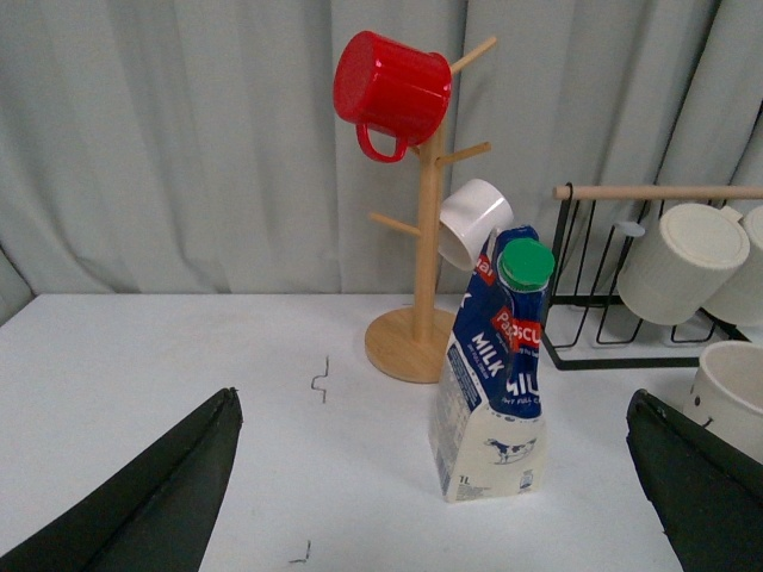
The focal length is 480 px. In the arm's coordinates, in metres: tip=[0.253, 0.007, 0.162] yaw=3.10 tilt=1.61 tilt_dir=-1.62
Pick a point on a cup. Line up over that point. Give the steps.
Cup: pixel (390, 86)
Going straight down, the gripper lands: below the image
Offset right in the image ≈ -0.002 m
Offset up in the image ≈ 0.293 m
Image right, in the arm's axes = (cos(yaw), sin(yaw)) = (cos(3.10), sin(3.10)) = (-0.999, 0.042)
Image up, in the arm's axes = (-sin(yaw), cos(yaw)) = (-0.042, -0.999)
Move = offset right × image right + offset up × image up = -0.002 × (-0.999, 0.042) + 0.293 × (-0.042, -0.999) = (-0.010, -0.293) m
Target = tip + move = (0.253, 0.007) + (-0.010, -0.293) = (0.243, -0.286) m
Distance to move = √((-0.010)² + (-0.293)²) = 0.293 m
Already lined up (within 0.02 m)? 0.293 ≥ 0.02, so no
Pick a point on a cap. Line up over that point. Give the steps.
Cap: pixel (526, 262)
Going straight down, the gripper lands: below the image
Offset right in the image ≈ 0.076 m
Offset up in the image ≈ 0.170 m
Image right, in the arm's axes = (cos(yaw), sin(yaw)) = (cos(3.10), sin(3.10)) = (-0.999, 0.042)
Image up, in the arm's axes = (-sin(yaw), cos(yaw)) = (-0.042, -0.999)
Move = offset right × image right + offset up × image up = 0.076 × (-0.999, 0.042) + 0.170 × (-0.042, -0.999) = (-0.083, -0.167) m
Target = tip + move = (0.253, 0.007) + (-0.083, -0.167) = (0.170, -0.160) m
Distance to move = √((-0.083)² + (-0.167)²) = 0.186 m
Already lined up (within 0.02 m)? 0.186 ≥ 0.02, so no
